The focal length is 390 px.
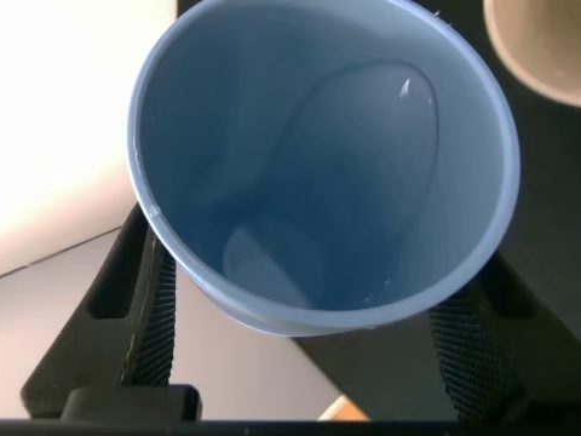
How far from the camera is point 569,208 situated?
0.771 ft

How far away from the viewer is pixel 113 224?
588 millimetres

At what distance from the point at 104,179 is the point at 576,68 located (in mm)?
516

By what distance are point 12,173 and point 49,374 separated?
0.465 meters

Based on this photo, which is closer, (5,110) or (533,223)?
(533,223)

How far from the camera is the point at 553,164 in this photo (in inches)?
9.12

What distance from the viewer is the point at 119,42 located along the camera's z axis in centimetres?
40.9

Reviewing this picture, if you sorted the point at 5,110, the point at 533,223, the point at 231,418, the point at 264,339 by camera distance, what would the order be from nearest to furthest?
the point at 533,223, the point at 5,110, the point at 231,418, the point at 264,339

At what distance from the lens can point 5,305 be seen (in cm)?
49.1

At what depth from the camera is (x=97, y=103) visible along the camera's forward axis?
0.438m

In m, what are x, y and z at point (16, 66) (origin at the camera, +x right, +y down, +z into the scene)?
(-0.268, -0.149, 0.357)

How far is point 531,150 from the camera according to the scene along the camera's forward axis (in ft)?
0.776

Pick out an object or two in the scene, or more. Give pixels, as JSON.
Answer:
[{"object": "tumbler", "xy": [242, 145]}]

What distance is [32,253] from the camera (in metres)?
0.524

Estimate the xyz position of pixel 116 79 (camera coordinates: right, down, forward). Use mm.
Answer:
(-201, -160, 434)

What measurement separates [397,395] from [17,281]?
509 mm

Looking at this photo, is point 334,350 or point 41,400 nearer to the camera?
point 41,400

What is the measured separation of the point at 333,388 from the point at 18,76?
1.627 feet
